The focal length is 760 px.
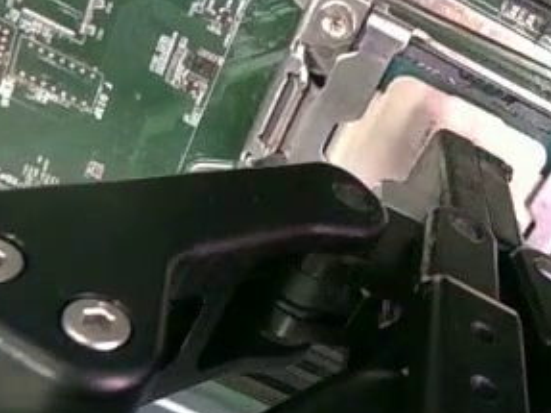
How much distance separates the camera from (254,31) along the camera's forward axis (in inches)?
6.80

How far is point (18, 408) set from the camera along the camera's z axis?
0.074 metres

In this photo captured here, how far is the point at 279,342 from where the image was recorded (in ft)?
0.365

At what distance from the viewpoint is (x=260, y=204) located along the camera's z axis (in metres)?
0.105

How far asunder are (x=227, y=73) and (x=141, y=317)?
0.108 metres

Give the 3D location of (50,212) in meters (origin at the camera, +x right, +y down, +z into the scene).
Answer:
(-0.024, 0.001, 0.088)

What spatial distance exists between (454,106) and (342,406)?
0.095 meters

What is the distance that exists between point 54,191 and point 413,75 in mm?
93

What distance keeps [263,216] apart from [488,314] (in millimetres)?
32

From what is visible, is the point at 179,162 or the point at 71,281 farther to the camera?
the point at 179,162

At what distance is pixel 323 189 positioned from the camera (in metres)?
0.115

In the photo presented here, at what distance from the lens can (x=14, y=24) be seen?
186 mm

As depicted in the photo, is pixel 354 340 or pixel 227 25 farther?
pixel 227 25

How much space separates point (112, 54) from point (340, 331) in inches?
3.89

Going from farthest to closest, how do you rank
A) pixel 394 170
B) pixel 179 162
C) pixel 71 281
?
pixel 179 162 > pixel 394 170 > pixel 71 281

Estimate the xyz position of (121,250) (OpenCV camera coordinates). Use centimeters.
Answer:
(-1.6, 0.5, 8.7)

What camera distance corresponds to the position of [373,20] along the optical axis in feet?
0.522

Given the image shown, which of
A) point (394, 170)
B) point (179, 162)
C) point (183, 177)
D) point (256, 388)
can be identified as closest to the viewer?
point (183, 177)

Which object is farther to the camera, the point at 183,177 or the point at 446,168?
the point at 446,168

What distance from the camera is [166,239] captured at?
0.300 ft

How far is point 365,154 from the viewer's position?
172mm

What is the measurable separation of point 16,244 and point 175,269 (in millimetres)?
17

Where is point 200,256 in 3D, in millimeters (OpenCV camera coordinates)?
(-8, 6, 92)
